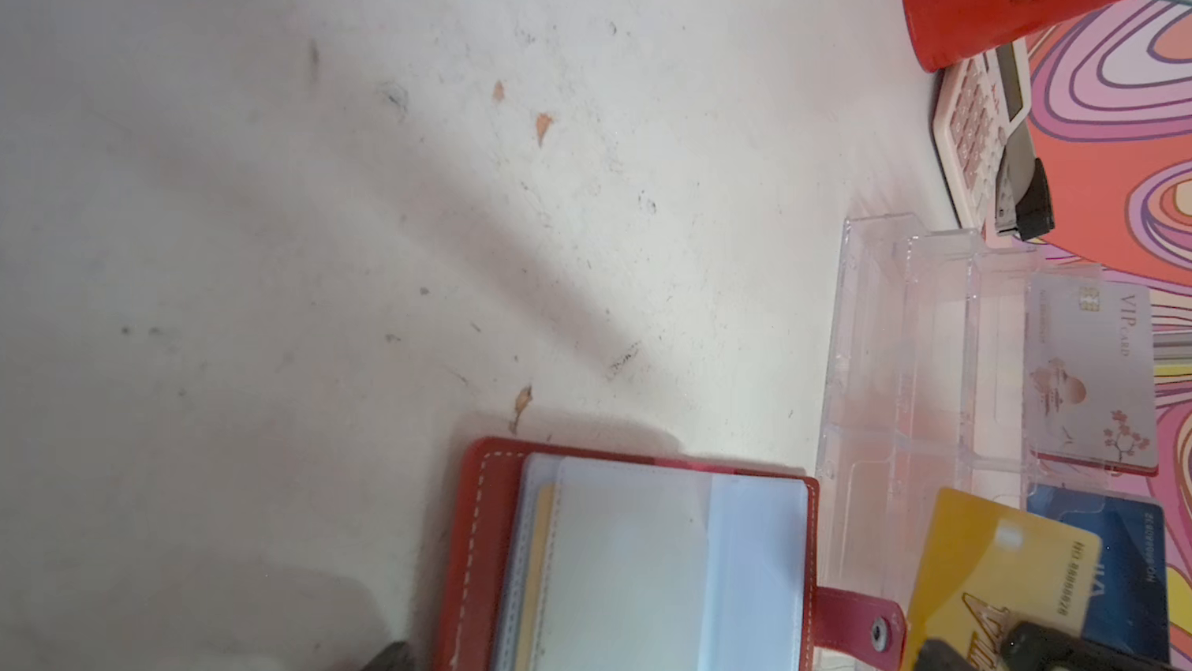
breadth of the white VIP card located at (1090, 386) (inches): 2.4
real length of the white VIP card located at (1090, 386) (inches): 3.6
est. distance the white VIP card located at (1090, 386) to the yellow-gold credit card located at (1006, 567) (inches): 5.2
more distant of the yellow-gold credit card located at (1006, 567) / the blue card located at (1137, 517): blue card
